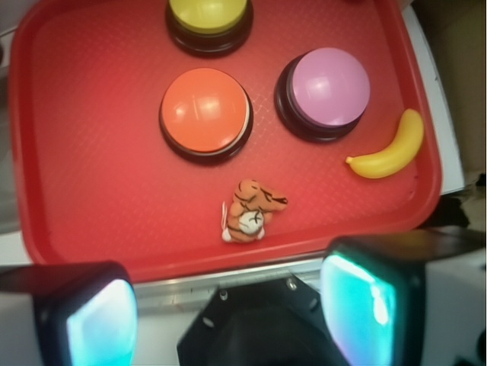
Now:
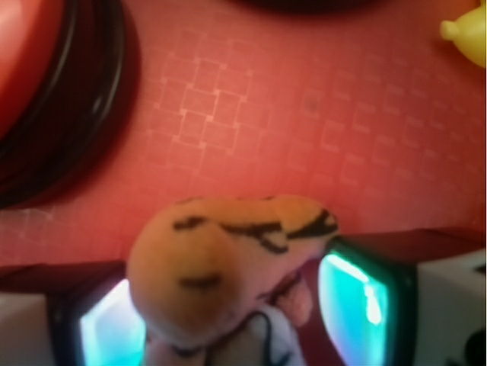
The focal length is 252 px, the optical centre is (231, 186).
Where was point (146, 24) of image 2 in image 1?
[256, 122]
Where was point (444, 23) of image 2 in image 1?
[348, 157]
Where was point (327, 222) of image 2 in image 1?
[284, 200]
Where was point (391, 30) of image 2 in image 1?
[330, 153]
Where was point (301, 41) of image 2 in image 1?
[300, 147]
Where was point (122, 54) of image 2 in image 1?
[249, 136]
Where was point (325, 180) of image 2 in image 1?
[290, 190]
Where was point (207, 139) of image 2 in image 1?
[261, 165]
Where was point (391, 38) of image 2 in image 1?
[329, 155]
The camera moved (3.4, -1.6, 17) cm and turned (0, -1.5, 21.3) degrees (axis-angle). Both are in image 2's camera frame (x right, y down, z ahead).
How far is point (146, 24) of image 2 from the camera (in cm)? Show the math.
Same point in image 1: (256, 122)
Lens distortion: too large to triangulate
Depth ≈ 7.7 cm
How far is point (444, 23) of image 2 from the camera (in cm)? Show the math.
Same point in image 1: (348, 157)
Lens distortion: too large to triangulate
Depth ≈ 7.1 cm
